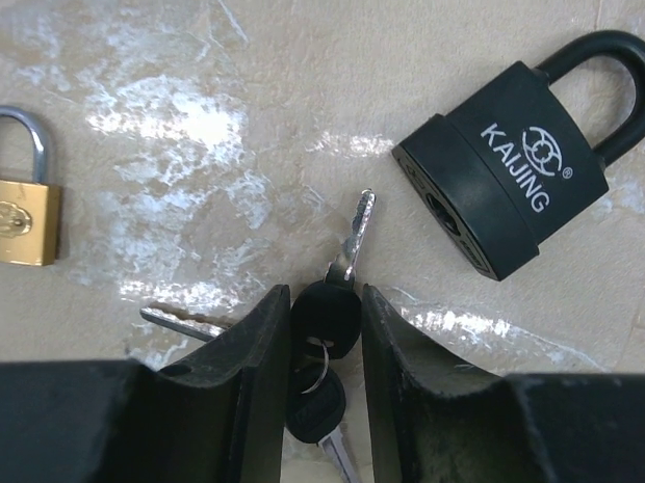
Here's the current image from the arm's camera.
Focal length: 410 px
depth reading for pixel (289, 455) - 169 millimetres.
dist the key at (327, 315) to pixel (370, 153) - 62 millimetres.
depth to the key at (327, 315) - 147 millimetres.
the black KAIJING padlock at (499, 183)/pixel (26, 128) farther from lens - Pixel (26, 128).
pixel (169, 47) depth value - 153 millimetres.
